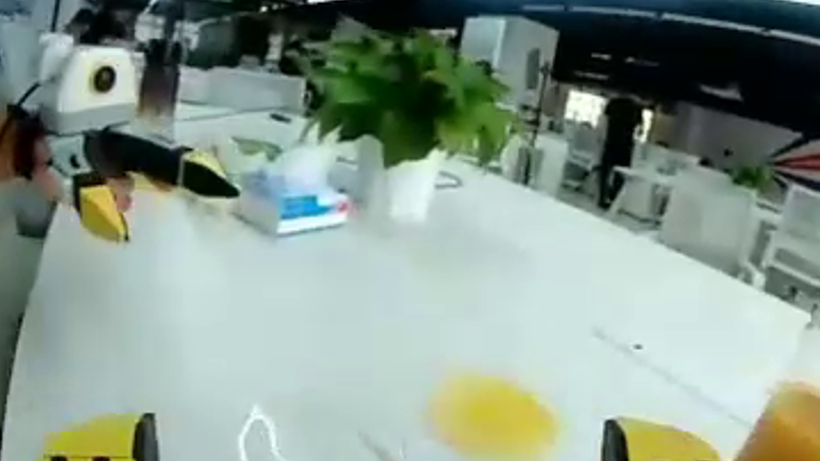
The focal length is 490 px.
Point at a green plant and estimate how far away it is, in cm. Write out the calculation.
Position in the image: (400, 90)
Edge pixels: (412, 33), (412, 158)
Apparent span = 158 - 33 = 125 px
Physical span: about 19.6 cm
Depth = focal length * physical span / apparent span = 490 * 19.6 / 125 = 76.8 cm
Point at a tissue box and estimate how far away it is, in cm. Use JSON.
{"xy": [284, 211], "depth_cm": 60.9}
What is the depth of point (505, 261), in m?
0.707
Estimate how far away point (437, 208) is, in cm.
92.7
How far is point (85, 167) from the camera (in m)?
0.274
